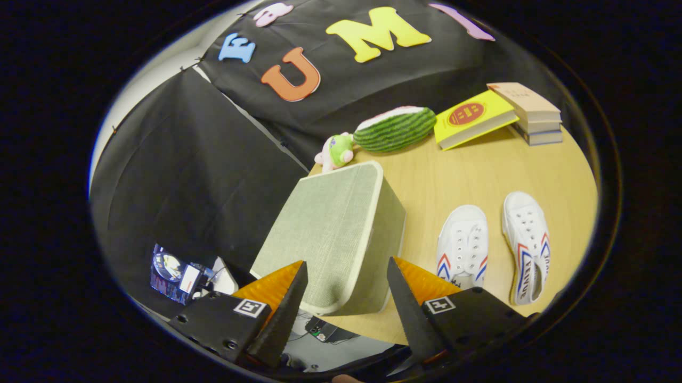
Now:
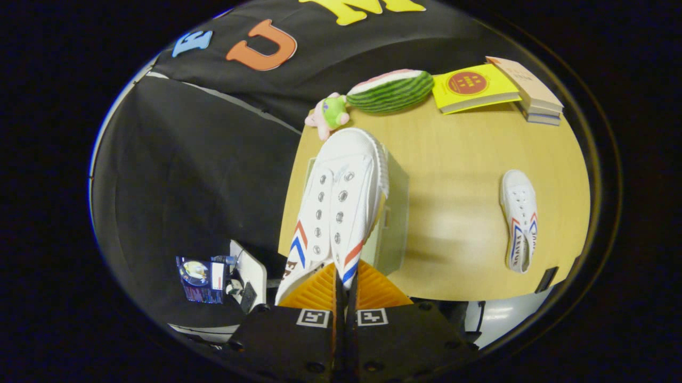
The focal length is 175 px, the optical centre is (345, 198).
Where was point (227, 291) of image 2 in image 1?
[193, 297]
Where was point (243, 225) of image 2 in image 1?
[233, 247]
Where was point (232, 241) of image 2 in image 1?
[218, 258]
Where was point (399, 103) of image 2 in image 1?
[399, 140]
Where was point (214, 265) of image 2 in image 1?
[190, 268]
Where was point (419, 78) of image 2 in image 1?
[420, 114]
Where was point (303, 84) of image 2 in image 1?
[321, 123]
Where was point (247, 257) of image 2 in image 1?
[226, 275]
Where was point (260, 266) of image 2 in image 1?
[234, 286]
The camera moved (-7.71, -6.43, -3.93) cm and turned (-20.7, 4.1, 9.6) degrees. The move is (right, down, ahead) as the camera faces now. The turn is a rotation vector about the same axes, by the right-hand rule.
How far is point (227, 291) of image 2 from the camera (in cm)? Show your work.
Match in image 1: (193, 297)
Lens distortion: too large to triangulate
Depth ~ 70.7 cm
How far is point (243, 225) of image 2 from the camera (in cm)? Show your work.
Match in image 1: (233, 247)
Lens distortion: too large to triangulate
Depth ~ 102.2 cm
